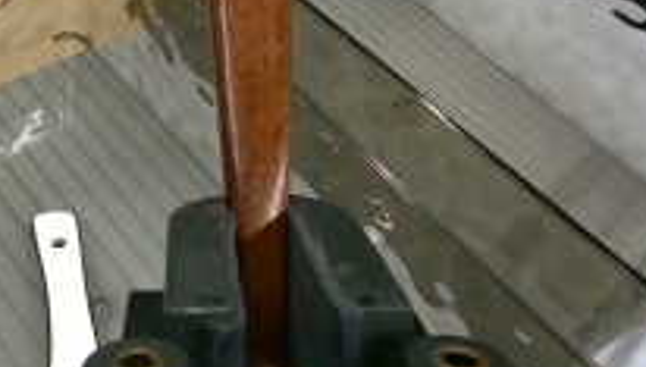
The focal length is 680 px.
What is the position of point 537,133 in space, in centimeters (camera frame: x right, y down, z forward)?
(10.6, -2.5, 37.2)

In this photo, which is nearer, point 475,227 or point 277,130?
point 277,130

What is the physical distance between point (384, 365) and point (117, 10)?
0.814 feet

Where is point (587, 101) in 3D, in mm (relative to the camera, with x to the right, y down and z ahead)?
(130, -41, 373)

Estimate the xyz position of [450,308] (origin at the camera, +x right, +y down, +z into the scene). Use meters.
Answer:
(0.039, 0.040, 0.224)

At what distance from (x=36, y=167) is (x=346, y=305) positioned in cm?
22.1

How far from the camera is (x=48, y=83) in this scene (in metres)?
0.29

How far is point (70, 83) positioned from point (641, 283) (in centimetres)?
23.2

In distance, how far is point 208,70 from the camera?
0.845ft

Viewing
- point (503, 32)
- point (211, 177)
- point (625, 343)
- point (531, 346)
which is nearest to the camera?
point (531, 346)

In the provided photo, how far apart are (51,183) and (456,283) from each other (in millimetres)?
157

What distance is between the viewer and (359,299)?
78 mm

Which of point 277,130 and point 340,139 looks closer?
point 277,130

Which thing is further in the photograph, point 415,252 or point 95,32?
point 95,32

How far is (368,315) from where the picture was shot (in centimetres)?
7.5

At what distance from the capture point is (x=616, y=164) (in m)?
0.37

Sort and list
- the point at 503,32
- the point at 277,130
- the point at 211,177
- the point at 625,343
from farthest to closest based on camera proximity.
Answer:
the point at 503,32 → the point at 625,343 → the point at 211,177 → the point at 277,130

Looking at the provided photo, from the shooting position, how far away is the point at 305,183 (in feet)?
0.81

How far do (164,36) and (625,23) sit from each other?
0.22 m

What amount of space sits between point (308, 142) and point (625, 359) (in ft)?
0.56

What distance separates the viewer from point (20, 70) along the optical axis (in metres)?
0.29

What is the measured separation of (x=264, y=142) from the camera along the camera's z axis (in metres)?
0.09

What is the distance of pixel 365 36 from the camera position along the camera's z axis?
1.243 ft
